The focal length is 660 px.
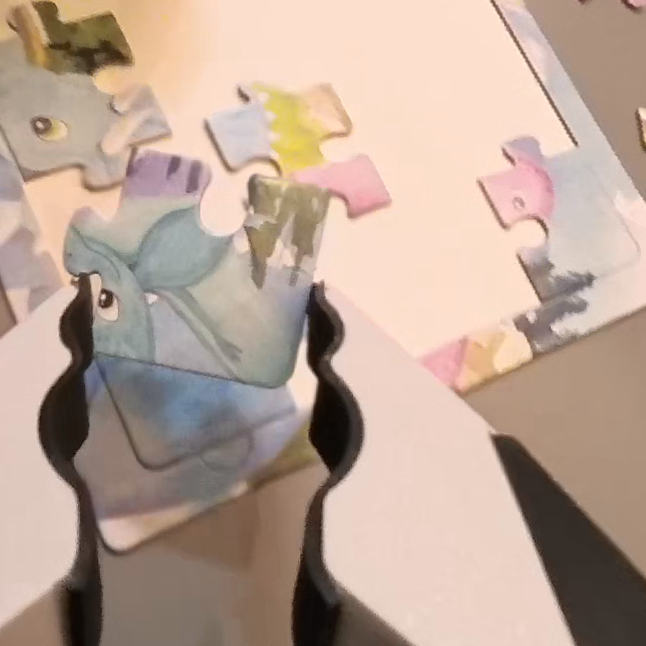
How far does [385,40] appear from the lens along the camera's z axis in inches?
9.59

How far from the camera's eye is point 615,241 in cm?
25.3

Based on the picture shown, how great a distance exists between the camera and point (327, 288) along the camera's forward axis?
0.430 ft

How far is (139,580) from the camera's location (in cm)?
15.9

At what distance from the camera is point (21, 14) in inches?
7.60

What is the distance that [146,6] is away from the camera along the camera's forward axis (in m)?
0.21
